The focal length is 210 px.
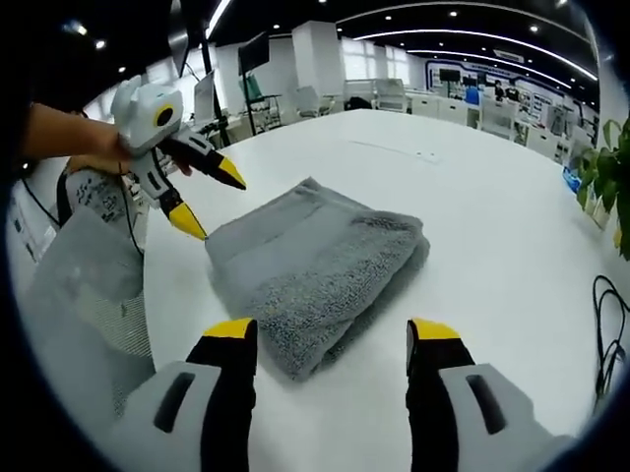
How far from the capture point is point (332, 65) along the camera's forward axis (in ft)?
11.72

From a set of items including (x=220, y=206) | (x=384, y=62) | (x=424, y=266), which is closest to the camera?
(x=424, y=266)

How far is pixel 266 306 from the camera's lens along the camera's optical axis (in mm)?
143

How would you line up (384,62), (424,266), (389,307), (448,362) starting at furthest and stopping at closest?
(384,62), (424,266), (389,307), (448,362)

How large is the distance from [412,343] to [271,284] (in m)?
0.12

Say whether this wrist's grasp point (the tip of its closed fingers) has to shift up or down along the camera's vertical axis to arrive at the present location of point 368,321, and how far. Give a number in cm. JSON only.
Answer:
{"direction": "down", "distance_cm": 2.3}

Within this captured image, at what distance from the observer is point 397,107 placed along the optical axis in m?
2.46

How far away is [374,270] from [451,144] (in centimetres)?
58.2

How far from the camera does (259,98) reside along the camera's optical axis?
1.65 metres

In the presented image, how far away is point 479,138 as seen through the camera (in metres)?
0.57

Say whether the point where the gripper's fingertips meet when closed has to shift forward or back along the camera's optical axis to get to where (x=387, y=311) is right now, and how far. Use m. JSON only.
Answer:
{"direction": "forward", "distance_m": 0.042}

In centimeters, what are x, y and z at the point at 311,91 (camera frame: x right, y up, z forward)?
(-23.1, 247.6, 311.2)

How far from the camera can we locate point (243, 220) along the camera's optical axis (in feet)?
0.79

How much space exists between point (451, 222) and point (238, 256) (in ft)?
0.87

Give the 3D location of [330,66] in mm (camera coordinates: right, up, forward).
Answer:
(128, 3649, 3555)

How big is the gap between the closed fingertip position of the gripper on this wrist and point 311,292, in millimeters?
29

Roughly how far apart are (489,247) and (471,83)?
606.2cm

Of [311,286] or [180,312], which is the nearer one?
[311,286]

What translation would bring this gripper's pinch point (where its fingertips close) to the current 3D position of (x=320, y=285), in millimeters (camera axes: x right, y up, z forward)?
(-14, 15, 22)

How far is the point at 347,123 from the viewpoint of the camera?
0.80 metres

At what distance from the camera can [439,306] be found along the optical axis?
0.531 feet

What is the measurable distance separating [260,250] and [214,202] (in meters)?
0.26

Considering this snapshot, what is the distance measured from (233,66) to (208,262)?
5.11 meters

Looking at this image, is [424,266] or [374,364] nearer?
[374,364]

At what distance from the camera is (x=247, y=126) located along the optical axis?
2.04 metres

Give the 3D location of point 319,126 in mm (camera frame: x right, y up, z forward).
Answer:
(-21, 445, 809)

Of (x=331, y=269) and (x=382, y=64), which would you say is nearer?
(x=331, y=269)
